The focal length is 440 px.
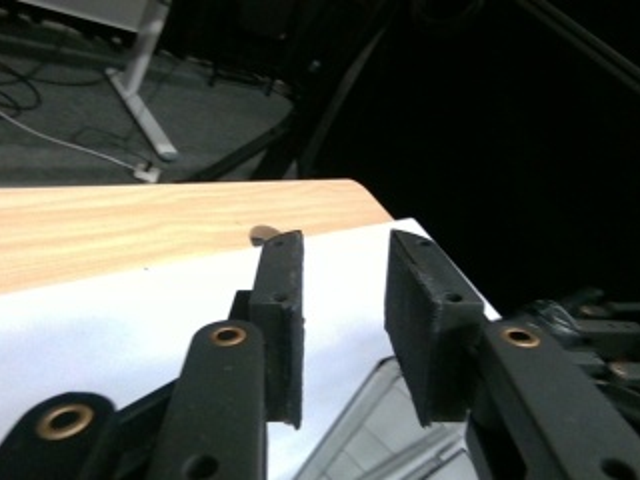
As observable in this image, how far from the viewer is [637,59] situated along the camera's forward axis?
97.6cm

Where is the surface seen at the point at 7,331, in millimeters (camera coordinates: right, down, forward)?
(-153, 44, 206)

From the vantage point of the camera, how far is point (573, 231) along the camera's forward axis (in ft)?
3.563

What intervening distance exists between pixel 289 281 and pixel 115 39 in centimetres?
215.9

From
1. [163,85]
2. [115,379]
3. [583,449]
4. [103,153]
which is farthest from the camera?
[163,85]

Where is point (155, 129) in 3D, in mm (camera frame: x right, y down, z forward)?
(-604, -406, 1568)

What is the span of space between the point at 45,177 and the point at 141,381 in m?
1.180

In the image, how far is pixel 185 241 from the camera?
0.351 m

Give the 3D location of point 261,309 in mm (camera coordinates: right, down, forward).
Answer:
(-10, 12, 76)

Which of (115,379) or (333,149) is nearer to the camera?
(115,379)

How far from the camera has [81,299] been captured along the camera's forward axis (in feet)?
0.790

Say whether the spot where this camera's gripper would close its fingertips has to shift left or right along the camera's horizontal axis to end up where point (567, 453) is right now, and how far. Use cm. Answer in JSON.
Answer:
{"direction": "right", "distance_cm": 2.1}

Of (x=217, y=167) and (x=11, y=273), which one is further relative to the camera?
(x=217, y=167)

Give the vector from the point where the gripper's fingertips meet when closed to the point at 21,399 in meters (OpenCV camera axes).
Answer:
(-0.142, 0.064, 0.077)

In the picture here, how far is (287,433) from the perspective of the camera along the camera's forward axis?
25.9cm

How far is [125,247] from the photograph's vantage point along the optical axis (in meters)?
0.311

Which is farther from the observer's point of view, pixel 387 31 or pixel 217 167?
pixel 217 167

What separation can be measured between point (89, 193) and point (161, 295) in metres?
0.115

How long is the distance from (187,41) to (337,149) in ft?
3.777

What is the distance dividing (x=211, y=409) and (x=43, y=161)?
55.62 inches

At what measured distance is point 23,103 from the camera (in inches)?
51.83

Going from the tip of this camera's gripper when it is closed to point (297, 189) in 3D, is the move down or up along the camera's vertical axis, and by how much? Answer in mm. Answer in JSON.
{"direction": "up", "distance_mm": 68}

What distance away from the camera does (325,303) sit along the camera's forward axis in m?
0.362

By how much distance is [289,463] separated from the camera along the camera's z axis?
246 millimetres

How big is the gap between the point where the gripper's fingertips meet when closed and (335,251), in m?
0.315

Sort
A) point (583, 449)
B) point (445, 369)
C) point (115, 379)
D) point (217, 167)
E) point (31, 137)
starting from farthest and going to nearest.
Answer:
point (217, 167) → point (31, 137) → point (115, 379) → point (445, 369) → point (583, 449)

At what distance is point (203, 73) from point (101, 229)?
6.978 ft
